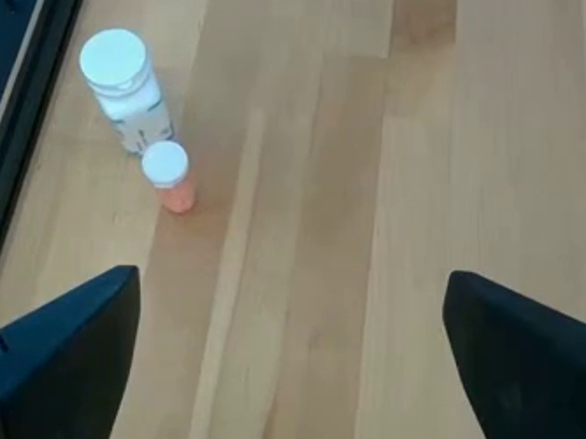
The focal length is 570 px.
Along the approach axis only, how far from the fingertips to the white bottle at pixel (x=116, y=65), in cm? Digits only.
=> 23.7
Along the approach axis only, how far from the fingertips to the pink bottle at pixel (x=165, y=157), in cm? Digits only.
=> 22.0
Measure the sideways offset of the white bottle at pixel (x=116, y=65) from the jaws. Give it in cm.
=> 8.4 to the left
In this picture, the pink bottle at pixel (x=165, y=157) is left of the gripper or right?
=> left
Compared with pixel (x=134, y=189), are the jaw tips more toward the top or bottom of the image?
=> bottom
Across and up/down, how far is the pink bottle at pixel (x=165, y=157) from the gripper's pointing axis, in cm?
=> 5.6 to the left; 3.5 down
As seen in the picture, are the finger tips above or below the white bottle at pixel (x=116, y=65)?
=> below
